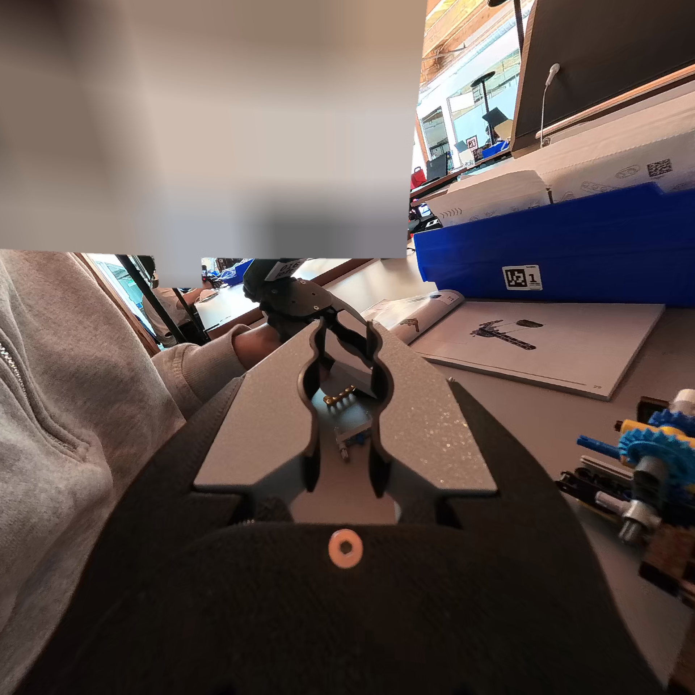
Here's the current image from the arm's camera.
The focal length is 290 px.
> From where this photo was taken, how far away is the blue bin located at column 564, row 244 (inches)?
10.5 inches
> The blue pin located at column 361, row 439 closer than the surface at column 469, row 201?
Yes
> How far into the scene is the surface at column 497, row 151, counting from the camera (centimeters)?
397.7 centimeters
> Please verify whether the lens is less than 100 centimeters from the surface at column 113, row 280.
No
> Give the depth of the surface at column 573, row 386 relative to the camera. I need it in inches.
7.9 inches
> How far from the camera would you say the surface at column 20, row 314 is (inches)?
7.6 inches
